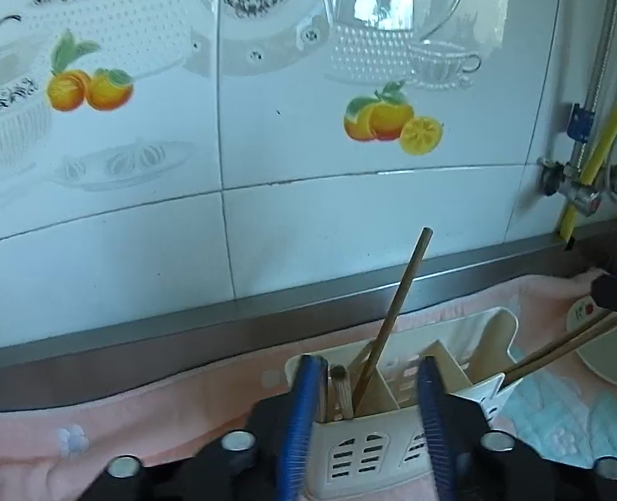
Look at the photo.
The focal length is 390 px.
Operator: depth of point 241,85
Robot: Roughly 25.8 centimeters.
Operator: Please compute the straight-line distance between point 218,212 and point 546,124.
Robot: Roughly 36.2 centimeters.
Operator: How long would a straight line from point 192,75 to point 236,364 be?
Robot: Roughly 24.9 centimeters.
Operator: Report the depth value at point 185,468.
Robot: Roughly 7.2 centimeters.
